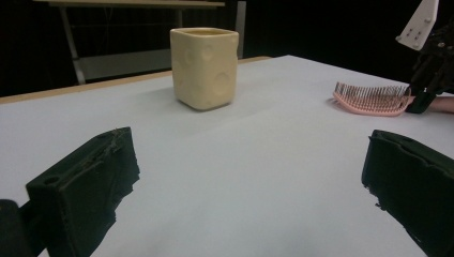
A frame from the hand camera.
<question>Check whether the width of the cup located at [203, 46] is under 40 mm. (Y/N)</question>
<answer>N</answer>
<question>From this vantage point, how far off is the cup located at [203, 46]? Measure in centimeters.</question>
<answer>30.5 cm</answer>
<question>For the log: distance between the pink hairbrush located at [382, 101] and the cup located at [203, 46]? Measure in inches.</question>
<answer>12.4 in</answer>
